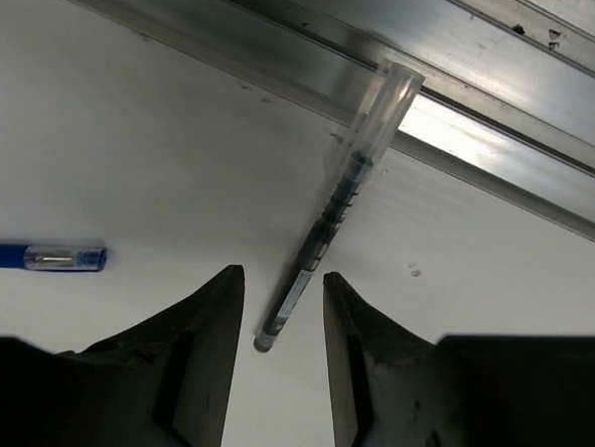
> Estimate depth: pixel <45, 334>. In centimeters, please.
21.0 centimeters
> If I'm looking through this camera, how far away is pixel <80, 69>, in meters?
0.136 meters
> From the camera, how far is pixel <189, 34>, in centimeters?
12.9 centimeters
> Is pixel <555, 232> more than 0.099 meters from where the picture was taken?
yes
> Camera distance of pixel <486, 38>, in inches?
4.9 inches
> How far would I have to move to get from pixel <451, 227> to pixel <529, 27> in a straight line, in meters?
0.073 meters
